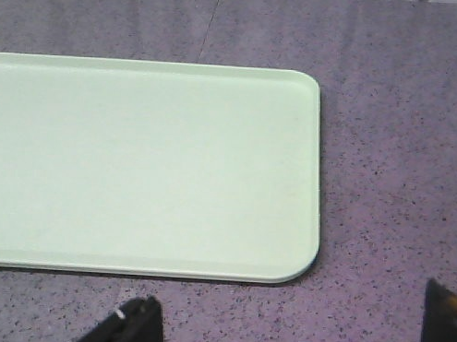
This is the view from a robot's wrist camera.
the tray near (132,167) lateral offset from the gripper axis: Left 12.9cm.
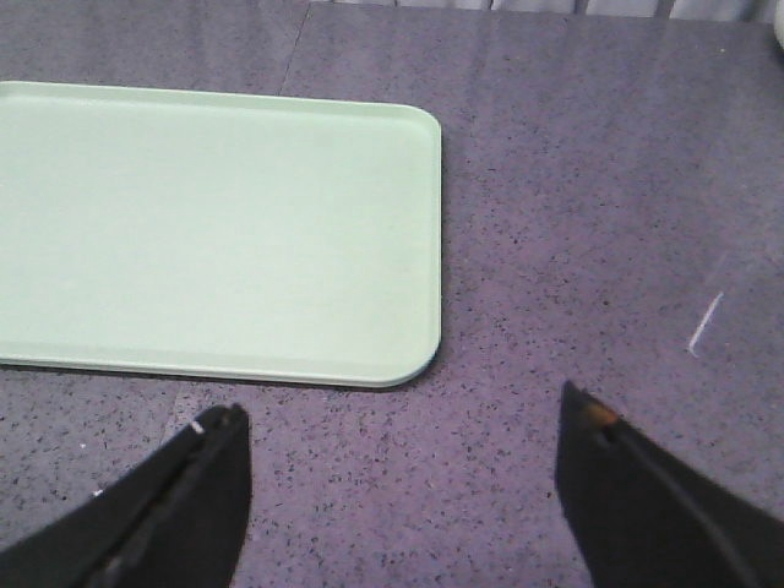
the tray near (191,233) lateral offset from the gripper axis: Left 13.0cm.
